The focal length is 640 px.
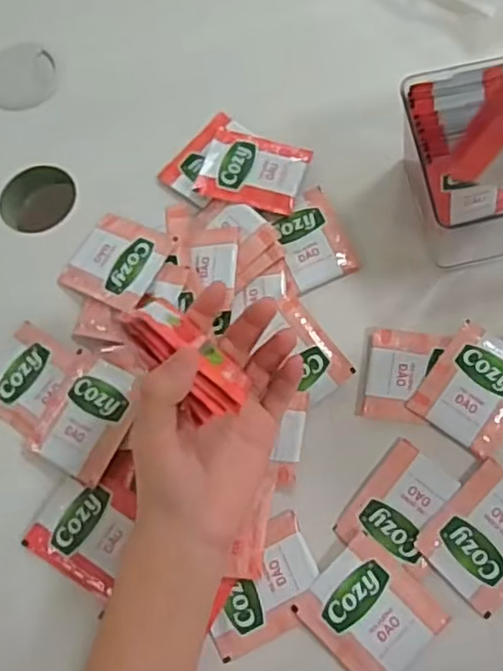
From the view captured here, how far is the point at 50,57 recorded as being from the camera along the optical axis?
1.965ft

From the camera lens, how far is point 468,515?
1.278ft

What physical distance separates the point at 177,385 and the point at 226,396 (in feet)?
0.086

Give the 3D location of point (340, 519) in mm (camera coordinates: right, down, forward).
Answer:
(59, 120, 411)

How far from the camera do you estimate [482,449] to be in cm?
40.3

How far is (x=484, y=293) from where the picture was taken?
0.440 m

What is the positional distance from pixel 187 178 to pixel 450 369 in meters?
0.251

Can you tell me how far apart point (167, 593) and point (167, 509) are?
4.7cm

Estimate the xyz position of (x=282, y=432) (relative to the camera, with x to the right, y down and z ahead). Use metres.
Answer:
(0.023, 0.065, 0.432)

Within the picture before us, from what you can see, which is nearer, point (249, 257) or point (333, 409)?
point (333, 409)

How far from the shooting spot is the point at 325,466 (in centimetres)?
42.4

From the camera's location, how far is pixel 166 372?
34.8cm

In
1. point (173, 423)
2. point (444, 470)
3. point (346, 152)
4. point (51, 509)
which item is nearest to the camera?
point (173, 423)

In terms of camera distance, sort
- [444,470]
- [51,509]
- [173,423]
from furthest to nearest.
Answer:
[51,509] > [444,470] > [173,423]

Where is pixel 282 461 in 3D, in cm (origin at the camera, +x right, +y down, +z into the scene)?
(2.3, 8.4, 42.8)

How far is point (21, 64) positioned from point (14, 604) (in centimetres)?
63.8

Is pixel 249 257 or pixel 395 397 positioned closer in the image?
pixel 395 397

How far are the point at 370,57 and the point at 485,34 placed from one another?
97 mm

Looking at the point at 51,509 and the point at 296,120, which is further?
the point at 296,120

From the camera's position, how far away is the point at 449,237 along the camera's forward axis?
459 millimetres

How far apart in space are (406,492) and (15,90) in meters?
0.461

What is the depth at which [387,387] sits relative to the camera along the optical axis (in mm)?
430

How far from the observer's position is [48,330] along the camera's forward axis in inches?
19.74
